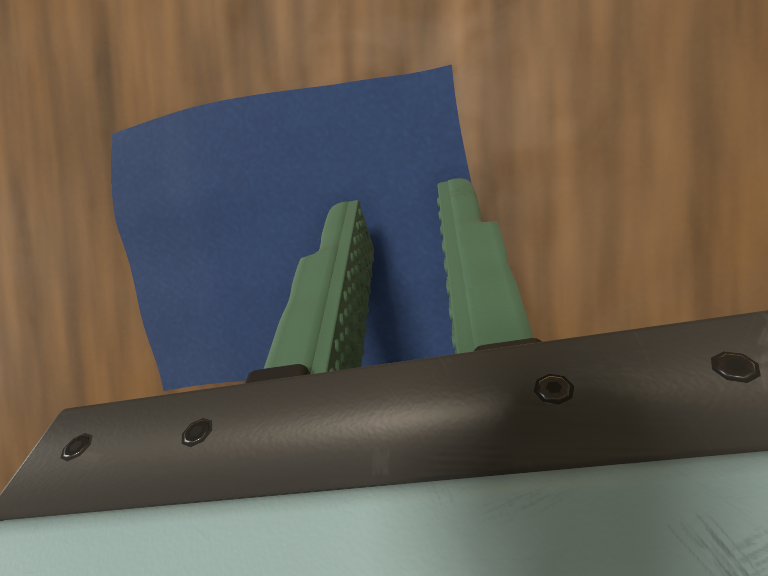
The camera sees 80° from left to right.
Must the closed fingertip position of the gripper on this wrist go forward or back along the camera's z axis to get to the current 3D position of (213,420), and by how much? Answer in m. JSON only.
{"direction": "back", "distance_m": 0.083}

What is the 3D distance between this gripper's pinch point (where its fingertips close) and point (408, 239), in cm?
2.0

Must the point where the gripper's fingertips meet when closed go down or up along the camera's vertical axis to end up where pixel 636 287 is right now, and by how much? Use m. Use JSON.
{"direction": "down", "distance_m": 0.023}

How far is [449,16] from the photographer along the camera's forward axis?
163mm

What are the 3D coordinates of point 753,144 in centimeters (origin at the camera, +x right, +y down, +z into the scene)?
(12.1, -4.7, 15.0)

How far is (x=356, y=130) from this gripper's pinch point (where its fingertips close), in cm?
4.4

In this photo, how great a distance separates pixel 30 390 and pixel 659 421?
0.246 m

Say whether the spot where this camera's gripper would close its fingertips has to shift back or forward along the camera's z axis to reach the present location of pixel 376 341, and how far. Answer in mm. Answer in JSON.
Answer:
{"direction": "forward", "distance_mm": 25}

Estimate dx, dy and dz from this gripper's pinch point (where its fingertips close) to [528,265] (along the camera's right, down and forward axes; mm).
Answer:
(45, 15, 14)

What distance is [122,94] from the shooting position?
0.186 meters

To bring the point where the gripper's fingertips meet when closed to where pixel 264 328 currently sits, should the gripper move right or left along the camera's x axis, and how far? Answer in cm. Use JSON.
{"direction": "left", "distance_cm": 5.4}

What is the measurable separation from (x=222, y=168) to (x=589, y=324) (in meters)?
0.150

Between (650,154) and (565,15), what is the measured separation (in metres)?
0.055

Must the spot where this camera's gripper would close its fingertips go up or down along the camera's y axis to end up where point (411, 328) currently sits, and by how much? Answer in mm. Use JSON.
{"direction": "down", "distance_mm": 38}

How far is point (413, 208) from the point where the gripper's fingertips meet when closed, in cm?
2.0

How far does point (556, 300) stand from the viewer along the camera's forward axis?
0.538 feet

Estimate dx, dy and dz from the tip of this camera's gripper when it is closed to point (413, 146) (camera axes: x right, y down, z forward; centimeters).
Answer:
(0.4, -2.8, 1.6)

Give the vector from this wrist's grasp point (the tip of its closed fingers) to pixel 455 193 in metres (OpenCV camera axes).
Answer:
(0.014, -0.004, -0.019)

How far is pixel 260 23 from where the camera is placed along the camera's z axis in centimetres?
17.4

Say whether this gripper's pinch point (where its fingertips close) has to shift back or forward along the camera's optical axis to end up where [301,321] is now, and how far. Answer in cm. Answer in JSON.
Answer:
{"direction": "back", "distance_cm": 4.8}
